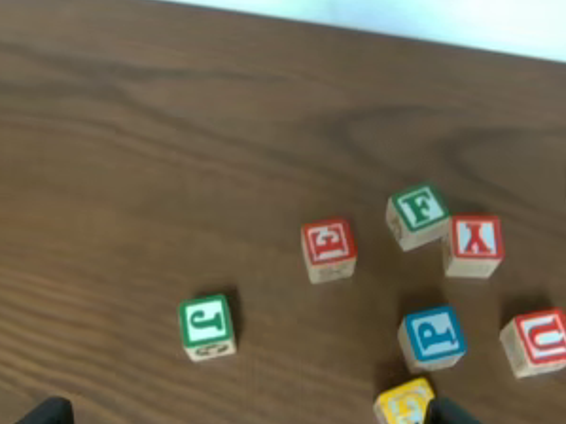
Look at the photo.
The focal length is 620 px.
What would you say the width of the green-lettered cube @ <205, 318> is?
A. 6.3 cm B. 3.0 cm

B

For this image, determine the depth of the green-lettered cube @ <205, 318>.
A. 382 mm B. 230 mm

A

